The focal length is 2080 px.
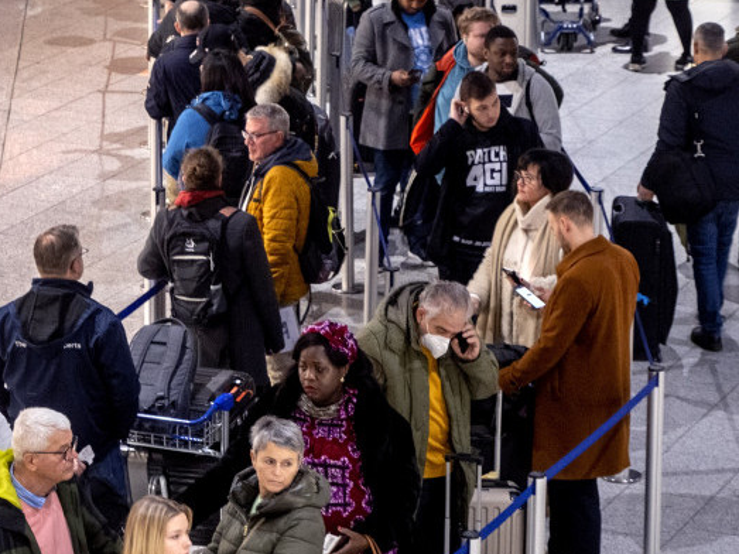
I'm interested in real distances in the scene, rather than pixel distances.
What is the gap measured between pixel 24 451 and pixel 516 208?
316 cm

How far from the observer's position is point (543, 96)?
1008 centimetres

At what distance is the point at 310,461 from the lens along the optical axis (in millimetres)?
6978

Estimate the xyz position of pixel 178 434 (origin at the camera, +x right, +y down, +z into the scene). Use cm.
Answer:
(-70, 58, 766)

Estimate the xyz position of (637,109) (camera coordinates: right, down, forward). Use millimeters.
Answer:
(1860, -1161, 14421)

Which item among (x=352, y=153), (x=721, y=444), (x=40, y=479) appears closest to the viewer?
(x=40, y=479)

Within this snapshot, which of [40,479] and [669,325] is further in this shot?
[669,325]

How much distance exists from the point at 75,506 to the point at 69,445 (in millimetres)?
327

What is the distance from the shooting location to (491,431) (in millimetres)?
8292

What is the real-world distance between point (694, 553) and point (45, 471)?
351cm

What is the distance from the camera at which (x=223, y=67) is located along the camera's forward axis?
971cm

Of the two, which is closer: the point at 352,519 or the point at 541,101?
the point at 352,519

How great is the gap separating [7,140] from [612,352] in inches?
270

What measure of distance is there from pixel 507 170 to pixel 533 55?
4.13ft

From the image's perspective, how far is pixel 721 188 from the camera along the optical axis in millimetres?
10402

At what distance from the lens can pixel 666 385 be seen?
10.3 meters

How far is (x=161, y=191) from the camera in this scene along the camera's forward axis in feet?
39.0

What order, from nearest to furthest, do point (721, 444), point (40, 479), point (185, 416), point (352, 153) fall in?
point (40, 479) < point (185, 416) < point (721, 444) < point (352, 153)

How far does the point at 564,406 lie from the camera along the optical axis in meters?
8.08

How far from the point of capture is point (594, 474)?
26.3ft

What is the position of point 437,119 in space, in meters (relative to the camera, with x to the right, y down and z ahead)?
(0.34, -0.79, 10.47)

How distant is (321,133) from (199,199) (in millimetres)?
1838

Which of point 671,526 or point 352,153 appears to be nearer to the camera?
point 671,526
